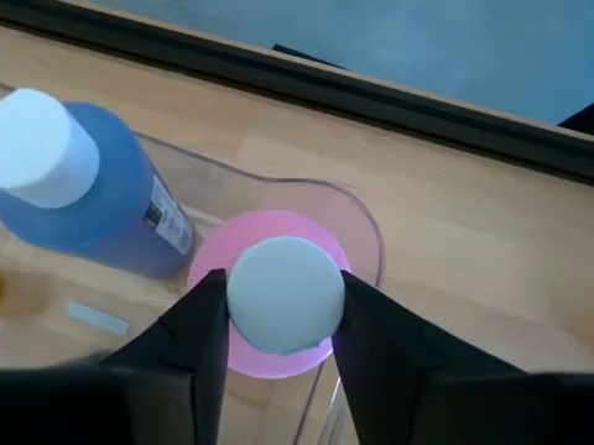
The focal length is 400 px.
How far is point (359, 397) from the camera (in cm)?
8.4
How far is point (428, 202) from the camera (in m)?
0.266
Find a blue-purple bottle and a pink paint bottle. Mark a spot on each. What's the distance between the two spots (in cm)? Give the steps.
Blue-purple bottle: pixel (83, 203), depth ≈ 11.9 cm
Pink paint bottle: pixel (256, 226), depth ≈ 11.9 cm
Offset across the image ≈ 5.2 cm
Depth offset = 11.9 - 11.9 = 0.0 cm
Straight-line distance = √(offset across the image² + depth offset²) = √(5.2² + 0.0²) = 5.2 cm
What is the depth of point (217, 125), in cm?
27.9
